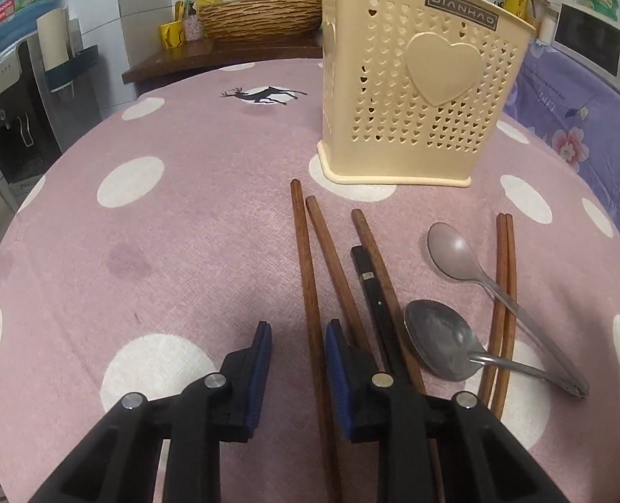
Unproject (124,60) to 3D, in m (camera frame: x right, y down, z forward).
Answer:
(-0.542, -0.579, 0.543)

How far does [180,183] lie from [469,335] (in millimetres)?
216

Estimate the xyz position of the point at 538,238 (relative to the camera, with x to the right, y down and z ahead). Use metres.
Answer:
(0.198, -0.013, 0.181)

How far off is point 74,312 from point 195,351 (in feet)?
0.30

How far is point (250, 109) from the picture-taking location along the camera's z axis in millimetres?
282

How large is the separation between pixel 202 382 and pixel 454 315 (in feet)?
0.36

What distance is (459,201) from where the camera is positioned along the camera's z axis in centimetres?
19.8

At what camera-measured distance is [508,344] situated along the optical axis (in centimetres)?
12.3

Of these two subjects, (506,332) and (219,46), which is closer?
(506,332)

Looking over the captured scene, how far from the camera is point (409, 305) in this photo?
11.7cm

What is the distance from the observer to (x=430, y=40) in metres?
0.11

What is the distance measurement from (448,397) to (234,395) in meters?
0.10

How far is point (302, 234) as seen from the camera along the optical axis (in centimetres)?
16.4

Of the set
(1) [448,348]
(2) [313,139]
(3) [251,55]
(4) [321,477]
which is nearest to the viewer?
(4) [321,477]

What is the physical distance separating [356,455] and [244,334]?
0.08 m

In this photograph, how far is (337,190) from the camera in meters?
0.20

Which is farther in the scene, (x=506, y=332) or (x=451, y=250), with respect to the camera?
(x=451, y=250)

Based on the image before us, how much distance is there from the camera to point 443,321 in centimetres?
11.3

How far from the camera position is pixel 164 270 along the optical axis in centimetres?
14.8

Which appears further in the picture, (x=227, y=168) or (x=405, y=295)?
(x=227, y=168)

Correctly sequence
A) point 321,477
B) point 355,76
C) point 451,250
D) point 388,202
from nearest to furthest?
1. point 321,477
2. point 355,76
3. point 451,250
4. point 388,202

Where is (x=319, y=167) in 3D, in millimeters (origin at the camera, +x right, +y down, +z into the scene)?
(7, -66, 212)

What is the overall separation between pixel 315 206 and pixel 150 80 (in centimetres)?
77.9
